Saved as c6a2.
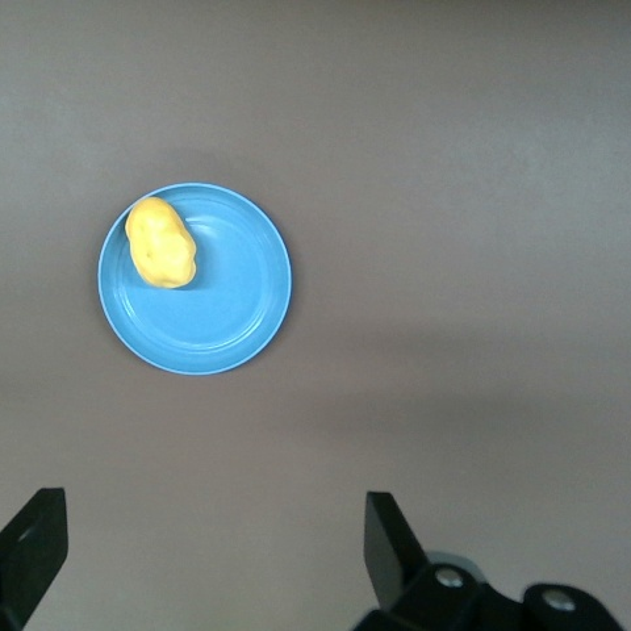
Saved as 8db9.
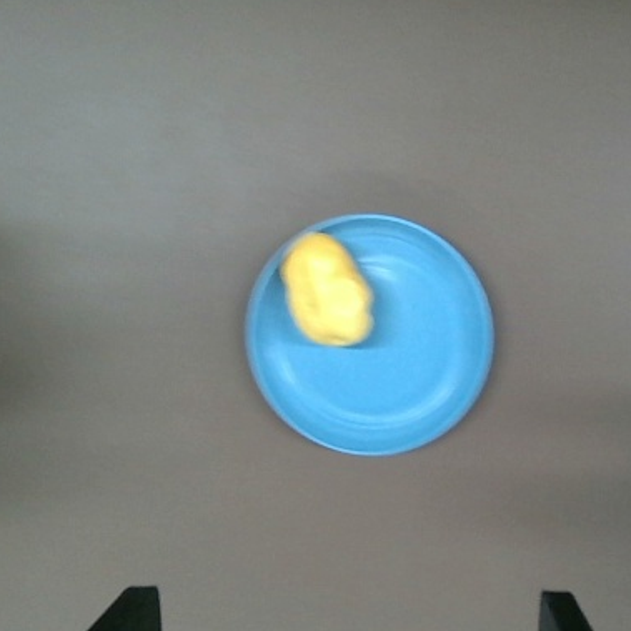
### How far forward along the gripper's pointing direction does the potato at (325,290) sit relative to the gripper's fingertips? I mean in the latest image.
338 millimetres

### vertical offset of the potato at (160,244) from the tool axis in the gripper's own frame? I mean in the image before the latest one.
up 92 millimetres

